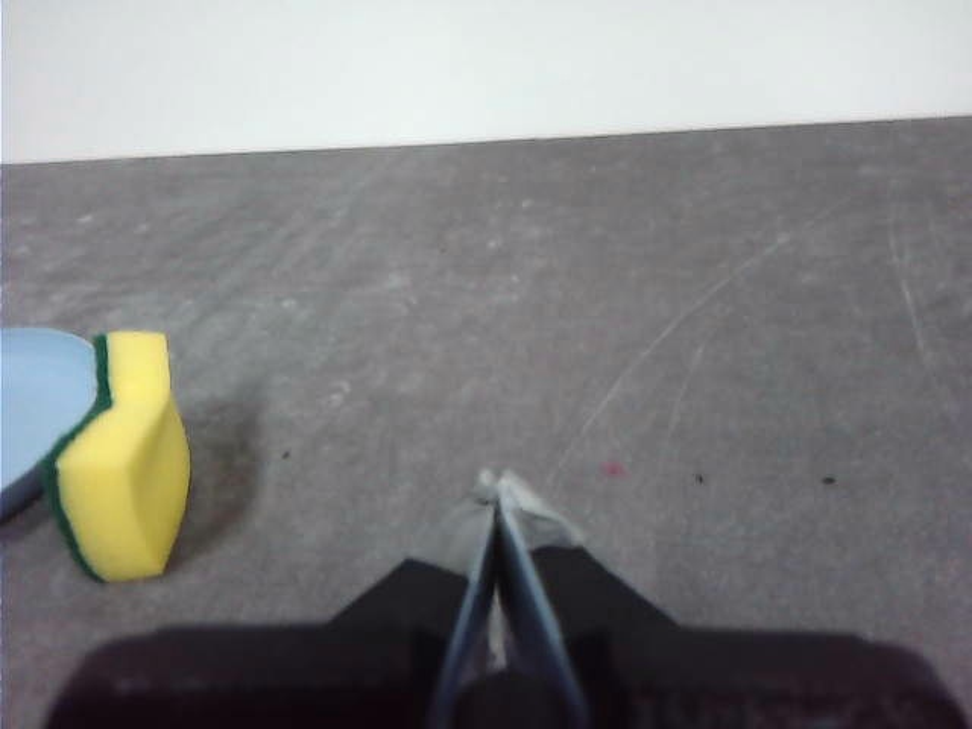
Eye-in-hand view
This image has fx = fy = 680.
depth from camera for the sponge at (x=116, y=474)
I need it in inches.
9.8 inches
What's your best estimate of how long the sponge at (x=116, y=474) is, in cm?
11.1 centimeters
